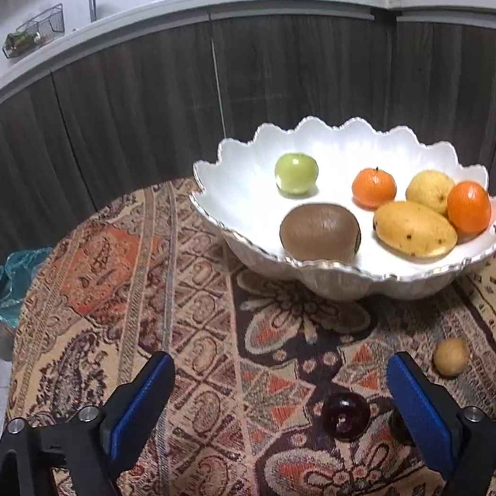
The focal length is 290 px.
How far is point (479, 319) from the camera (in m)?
0.189
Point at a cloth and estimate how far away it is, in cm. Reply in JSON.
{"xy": [237, 477], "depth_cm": 12.8}
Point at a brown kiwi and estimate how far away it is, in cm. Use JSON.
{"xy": [316, 232], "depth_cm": 19.7}
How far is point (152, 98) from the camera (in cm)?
53.7
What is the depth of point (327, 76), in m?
0.588
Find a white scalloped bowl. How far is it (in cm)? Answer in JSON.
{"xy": [240, 199], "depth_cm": 28.0}
